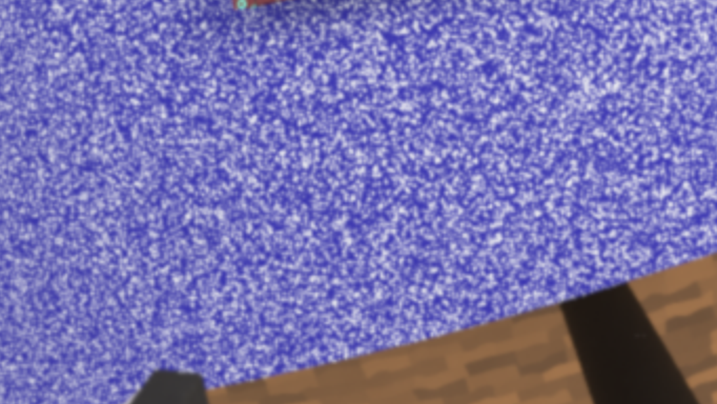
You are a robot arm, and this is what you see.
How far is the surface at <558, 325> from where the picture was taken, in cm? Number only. 122.5
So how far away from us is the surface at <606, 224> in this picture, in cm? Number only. 29.7
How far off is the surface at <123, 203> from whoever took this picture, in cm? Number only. 32.8
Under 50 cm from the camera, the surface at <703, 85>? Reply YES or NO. YES
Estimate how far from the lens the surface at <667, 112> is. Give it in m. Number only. 0.278
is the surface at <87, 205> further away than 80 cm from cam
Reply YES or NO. NO
